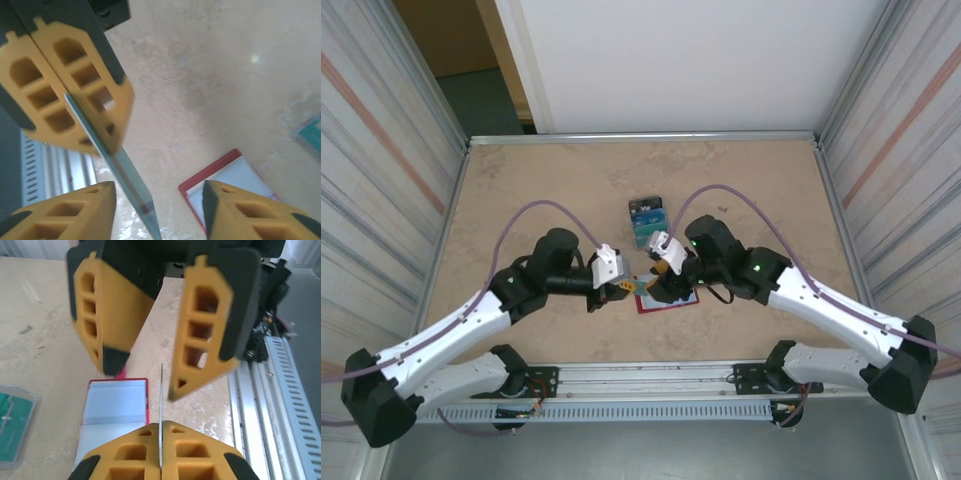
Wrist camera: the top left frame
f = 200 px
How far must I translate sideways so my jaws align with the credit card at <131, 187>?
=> Around 1.4 centimetres to the left.
